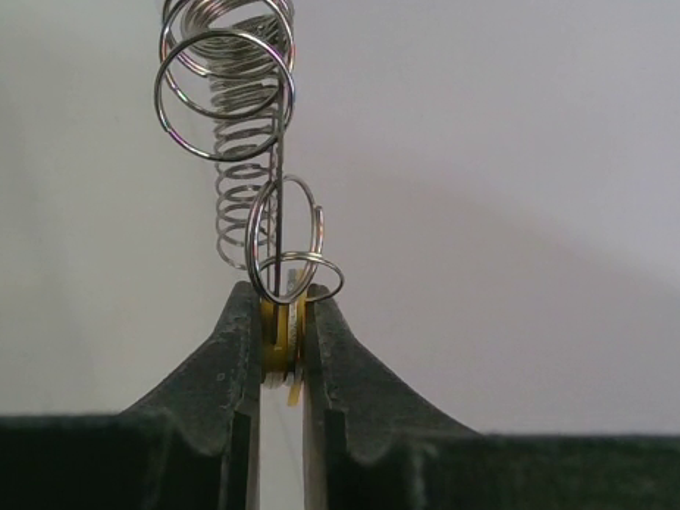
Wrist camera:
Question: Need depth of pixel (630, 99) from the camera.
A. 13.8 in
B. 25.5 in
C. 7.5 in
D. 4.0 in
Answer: B.

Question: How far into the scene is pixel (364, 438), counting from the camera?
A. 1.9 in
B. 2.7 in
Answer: B.

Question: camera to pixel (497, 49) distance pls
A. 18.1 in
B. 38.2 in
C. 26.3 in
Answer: C.

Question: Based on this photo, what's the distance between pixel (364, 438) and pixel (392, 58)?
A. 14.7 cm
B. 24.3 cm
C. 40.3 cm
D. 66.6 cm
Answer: D.

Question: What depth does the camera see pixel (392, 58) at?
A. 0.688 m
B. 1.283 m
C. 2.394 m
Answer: A.

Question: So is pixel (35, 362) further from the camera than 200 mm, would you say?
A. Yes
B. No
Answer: A.

